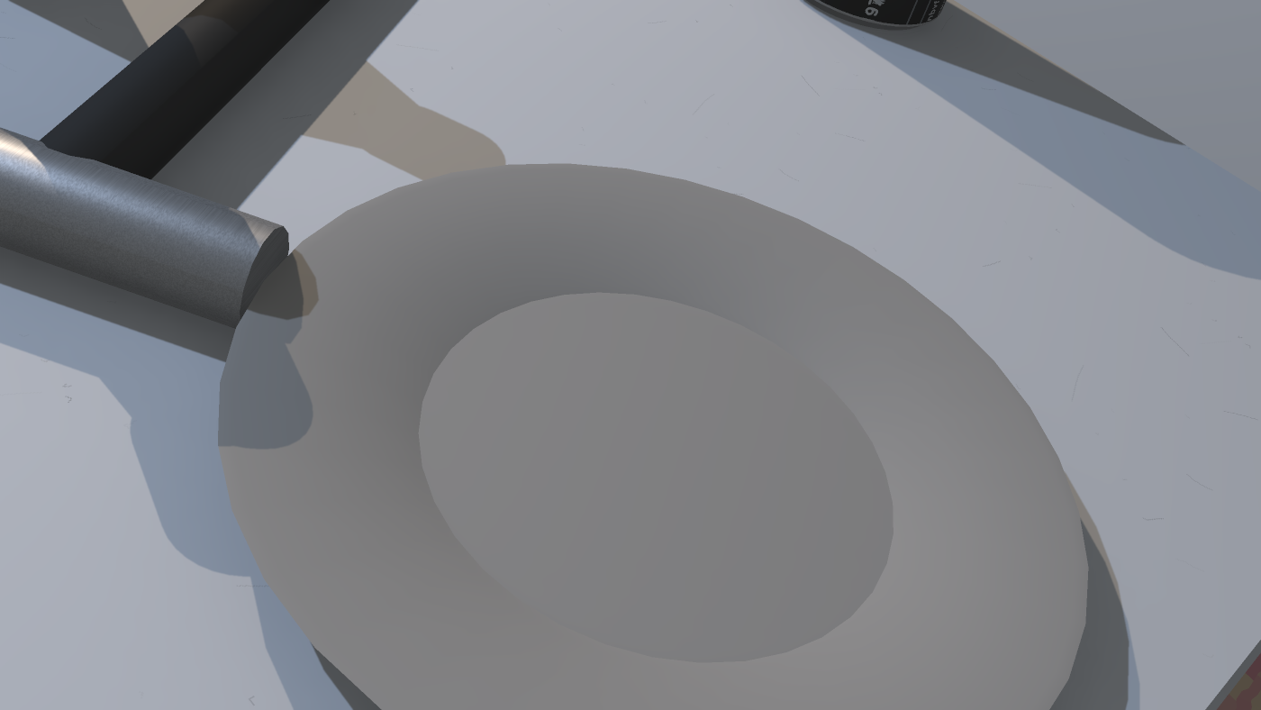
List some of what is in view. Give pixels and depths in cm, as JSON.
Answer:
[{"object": "plate", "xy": [640, 460], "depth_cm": 30.7}]

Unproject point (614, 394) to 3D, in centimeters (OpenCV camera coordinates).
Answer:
(-0.4, 1.0, 32.2)

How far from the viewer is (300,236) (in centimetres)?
34.3

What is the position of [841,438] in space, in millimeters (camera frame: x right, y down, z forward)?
(54, 21, 331)

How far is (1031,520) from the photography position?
312mm

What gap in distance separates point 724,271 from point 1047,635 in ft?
0.436

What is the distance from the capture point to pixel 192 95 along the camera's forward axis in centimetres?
34.2

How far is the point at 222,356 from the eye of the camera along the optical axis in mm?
304

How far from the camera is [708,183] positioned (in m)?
0.410

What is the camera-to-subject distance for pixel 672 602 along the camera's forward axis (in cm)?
27.8

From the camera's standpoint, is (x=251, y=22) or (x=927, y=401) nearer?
(x=927, y=401)

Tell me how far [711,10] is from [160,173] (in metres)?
0.236

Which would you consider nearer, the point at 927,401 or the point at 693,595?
the point at 693,595

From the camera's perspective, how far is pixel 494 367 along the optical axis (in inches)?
12.53

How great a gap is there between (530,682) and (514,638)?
0.47 inches

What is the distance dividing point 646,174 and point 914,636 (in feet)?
0.527

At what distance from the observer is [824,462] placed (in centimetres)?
32.2

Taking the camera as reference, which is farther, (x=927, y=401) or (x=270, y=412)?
(x=927, y=401)
